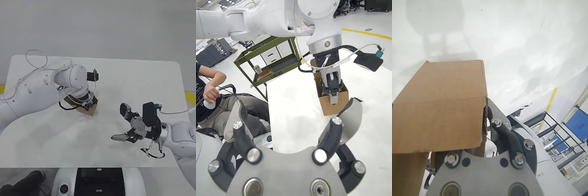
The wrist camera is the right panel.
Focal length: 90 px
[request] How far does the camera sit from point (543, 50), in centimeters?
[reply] Approximately 23.3 centimeters.
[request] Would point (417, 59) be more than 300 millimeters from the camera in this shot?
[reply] No.
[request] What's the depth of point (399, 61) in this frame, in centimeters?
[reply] Approximately 12.1 centimeters.
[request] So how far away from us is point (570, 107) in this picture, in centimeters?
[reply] Approximately 312.1 centimeters.
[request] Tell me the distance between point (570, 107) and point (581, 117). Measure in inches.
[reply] Approximately 28.8 inches.
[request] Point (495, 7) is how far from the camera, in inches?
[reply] Approximately 5.2 inches.
